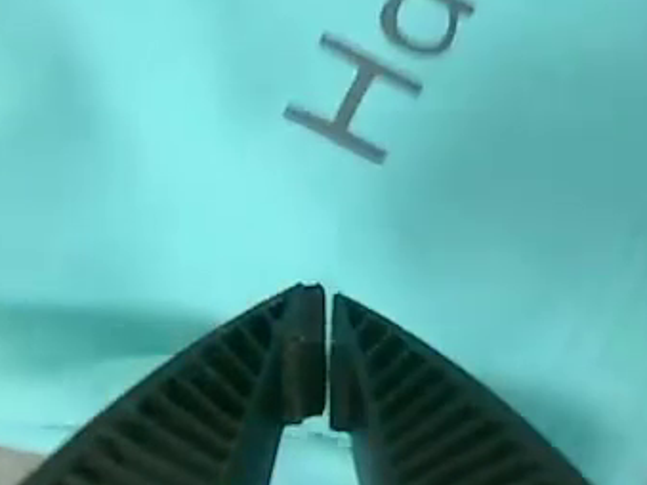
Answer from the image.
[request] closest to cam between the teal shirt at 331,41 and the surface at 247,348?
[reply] the surface at 247,348
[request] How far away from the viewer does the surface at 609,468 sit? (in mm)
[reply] 170 millimetres
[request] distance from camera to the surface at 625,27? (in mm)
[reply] 145 millimetres
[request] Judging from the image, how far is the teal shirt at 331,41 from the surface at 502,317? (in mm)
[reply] 61 millimetres
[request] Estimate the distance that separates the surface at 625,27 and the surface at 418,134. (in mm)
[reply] 41 millimetres
